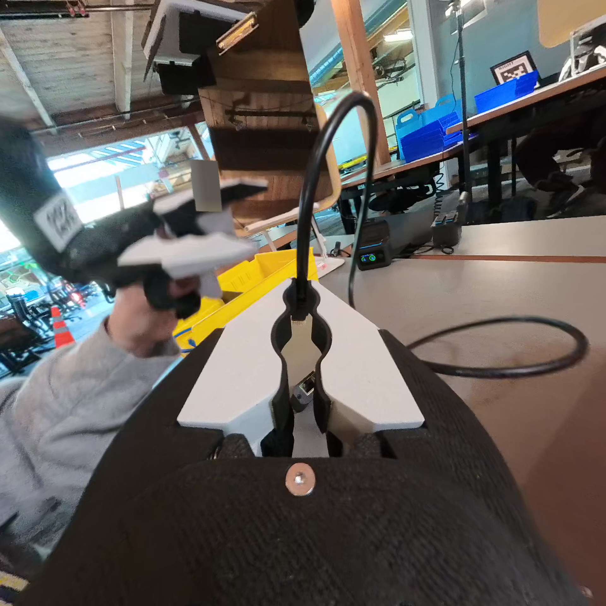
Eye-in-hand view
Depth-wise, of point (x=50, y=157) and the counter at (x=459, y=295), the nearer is the counter at (x=459, y=295).
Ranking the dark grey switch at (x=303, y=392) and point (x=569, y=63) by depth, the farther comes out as point (x=569, y=63).
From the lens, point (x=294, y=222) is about 1.569 m away.
